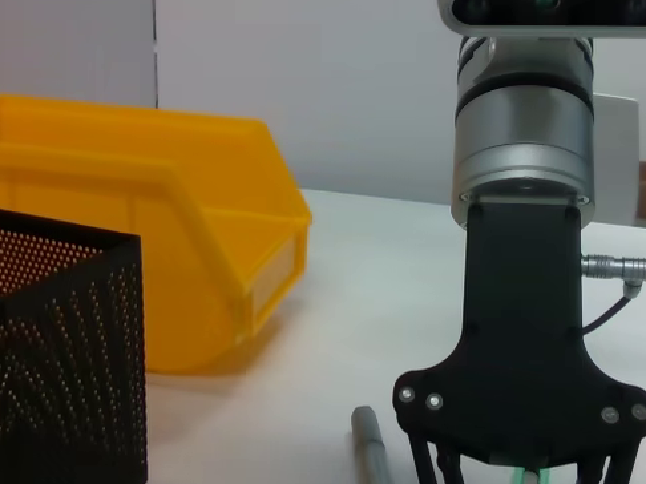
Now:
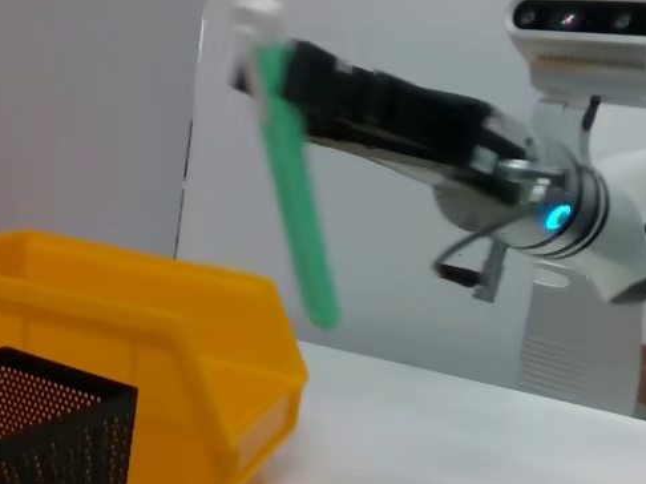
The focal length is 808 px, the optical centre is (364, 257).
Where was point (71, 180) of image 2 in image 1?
[35, 37]
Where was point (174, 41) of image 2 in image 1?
out of view
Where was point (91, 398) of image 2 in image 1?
[92, 251]
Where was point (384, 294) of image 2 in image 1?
[379, 131]
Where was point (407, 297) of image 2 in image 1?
[402, 131]
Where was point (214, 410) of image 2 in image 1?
[222, 255]
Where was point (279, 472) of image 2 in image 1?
[295, 313]
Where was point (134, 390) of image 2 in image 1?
[136, 238]
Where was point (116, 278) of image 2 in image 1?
[99, 134]
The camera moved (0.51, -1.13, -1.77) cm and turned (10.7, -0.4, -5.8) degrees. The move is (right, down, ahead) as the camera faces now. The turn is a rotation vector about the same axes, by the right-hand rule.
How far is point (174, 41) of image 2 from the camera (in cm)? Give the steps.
Same point in image 1: out of view, so can't triangulate
Estimated depth ≈ 82.6 cm
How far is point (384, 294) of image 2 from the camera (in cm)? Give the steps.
Same point in image 1: (379, 131)
Lens distortion: small
Without the rotation = (379, 131) rotated by (-10.7, 0.4, 5.8) degrees = (389, 285)
Parallax in y = 285 - 294 = -9 px, too small to triangulate
Estimated depth ≈ 91.6 cm
